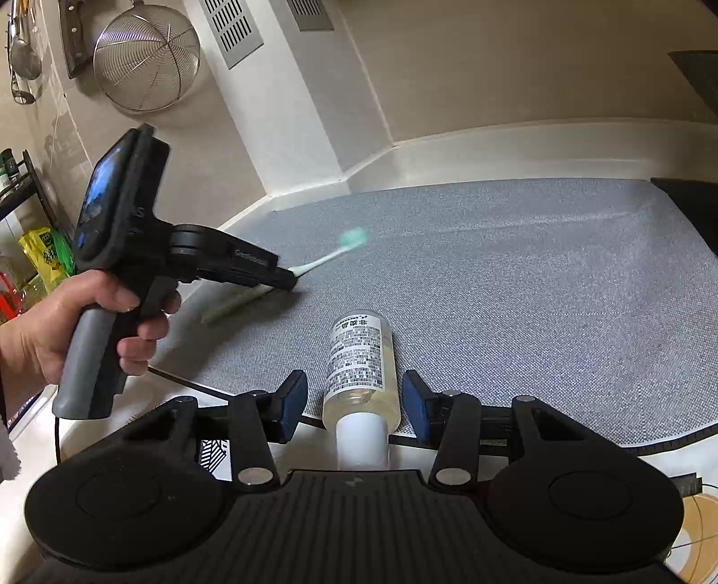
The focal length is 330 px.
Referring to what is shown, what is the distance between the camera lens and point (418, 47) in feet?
1.19

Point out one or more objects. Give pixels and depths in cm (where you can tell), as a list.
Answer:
- toothbrush (323, 261): 31.4 cm
- small clear bottle (359, 351)
- wire strainer (144, 59)

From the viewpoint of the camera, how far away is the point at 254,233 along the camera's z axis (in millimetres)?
426

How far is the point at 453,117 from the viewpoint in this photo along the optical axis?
1.351ft

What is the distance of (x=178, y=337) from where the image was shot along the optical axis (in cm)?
30.0

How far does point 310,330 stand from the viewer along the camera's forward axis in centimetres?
22.9

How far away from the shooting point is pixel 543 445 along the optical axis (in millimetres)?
61

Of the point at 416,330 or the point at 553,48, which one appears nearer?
the point at 416,330

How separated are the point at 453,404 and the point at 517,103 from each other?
1.412 ft

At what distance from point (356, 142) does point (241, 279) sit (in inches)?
11.18

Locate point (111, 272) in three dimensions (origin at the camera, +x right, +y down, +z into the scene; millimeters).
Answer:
(-148, -16, 161)

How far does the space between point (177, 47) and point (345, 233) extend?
0.33 m

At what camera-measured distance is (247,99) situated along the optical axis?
15.18 inches

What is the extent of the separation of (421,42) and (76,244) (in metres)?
0.46

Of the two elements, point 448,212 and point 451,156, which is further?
point 451,156

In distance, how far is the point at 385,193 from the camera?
1.241ft

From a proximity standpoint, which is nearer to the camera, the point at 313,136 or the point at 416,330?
the point at 416,330

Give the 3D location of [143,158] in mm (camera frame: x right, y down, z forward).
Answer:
(-125, -82, 153)
